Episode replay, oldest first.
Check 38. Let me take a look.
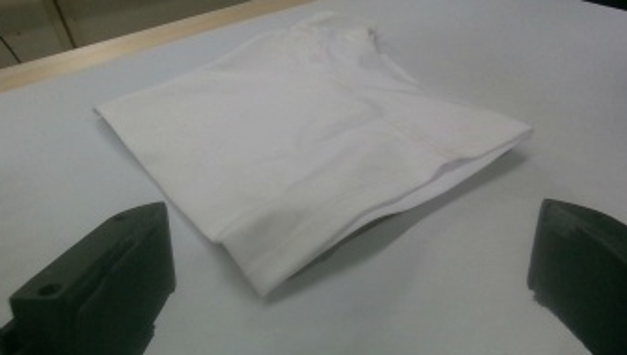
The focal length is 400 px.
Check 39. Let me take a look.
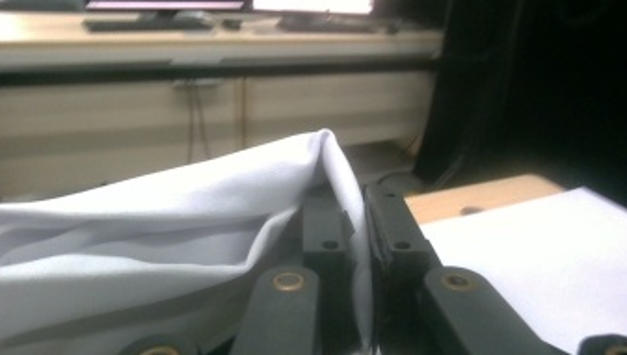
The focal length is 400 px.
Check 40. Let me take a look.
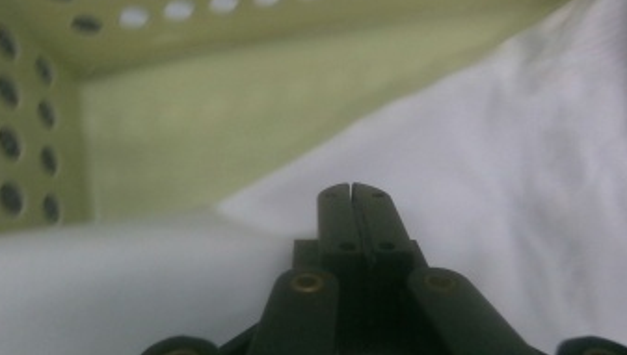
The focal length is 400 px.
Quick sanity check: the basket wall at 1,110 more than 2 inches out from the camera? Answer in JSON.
{"answer": true}
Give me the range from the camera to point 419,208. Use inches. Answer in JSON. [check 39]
{"answer_in": 26}
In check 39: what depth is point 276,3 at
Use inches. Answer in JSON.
{"answer_in": 67}
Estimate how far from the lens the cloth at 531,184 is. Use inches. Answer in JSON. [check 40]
{"answer_in": 5}
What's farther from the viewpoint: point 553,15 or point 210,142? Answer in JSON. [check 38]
{"answer": "point 553,15"}
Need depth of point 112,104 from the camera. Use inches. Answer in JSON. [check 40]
{"answer_in": 6}
